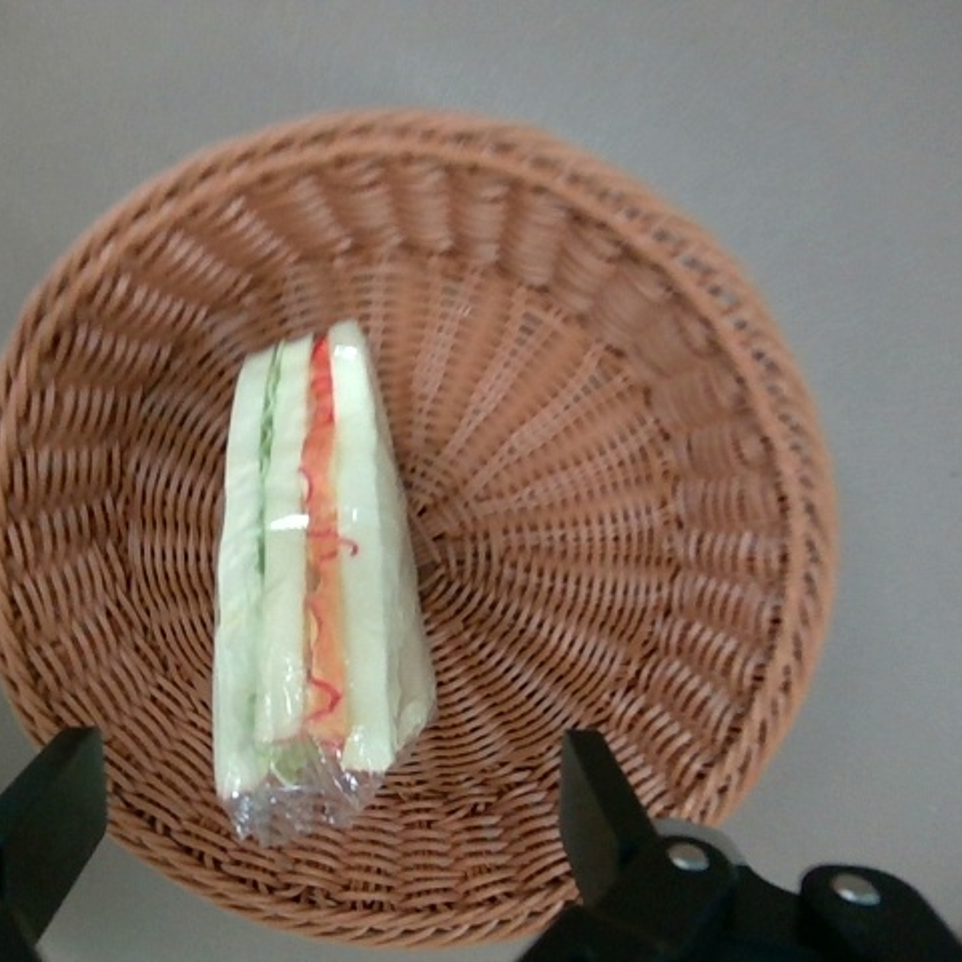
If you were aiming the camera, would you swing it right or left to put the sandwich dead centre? Left.
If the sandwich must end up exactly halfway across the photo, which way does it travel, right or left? Right.
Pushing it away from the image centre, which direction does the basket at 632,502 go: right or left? Right.
